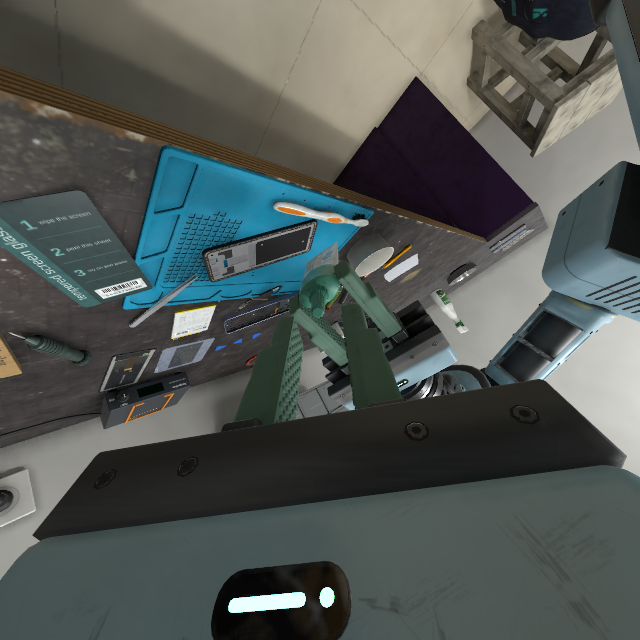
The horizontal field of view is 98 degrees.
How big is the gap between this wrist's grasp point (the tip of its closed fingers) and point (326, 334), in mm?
67

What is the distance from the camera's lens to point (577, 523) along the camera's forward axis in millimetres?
37

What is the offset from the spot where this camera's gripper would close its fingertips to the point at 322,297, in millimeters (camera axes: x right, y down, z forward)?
(1, -18, 29)

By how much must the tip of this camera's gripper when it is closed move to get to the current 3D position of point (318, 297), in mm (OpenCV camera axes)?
(-2, -18, 26)

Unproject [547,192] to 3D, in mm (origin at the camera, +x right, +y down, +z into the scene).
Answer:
(1271, -712, 1536)

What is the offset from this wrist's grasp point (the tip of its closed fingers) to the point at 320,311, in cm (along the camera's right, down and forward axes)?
(-0.1, -0.9, 1.6)

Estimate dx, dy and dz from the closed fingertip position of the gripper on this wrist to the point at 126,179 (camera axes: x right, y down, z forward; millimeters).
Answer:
(-160, -119, 74)

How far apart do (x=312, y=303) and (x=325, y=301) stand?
1.5 cm

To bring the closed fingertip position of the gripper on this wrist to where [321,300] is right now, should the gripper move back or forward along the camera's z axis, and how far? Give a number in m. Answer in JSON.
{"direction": "forward", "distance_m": 0.024}

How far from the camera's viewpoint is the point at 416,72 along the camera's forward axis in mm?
1188

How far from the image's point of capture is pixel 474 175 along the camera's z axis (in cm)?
111.0

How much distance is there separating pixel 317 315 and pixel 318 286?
1.13 inches

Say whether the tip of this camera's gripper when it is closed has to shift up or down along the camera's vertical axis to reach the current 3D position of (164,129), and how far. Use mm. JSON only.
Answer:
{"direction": "up", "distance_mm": 159}

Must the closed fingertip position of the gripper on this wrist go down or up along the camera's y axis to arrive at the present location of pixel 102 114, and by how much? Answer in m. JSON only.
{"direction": "up", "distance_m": 0.146}

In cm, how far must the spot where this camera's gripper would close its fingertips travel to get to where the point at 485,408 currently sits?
10.3

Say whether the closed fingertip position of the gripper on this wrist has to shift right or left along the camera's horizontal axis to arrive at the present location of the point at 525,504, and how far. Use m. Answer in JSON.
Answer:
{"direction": "right", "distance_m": 0.029}

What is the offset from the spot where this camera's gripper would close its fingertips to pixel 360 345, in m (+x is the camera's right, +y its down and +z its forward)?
(0.015, 0.007, -0.044)

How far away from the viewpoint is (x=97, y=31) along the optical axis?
2.174 ft

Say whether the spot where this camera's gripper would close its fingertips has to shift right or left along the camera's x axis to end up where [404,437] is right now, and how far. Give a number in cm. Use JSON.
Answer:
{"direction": "right", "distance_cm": 1.6}
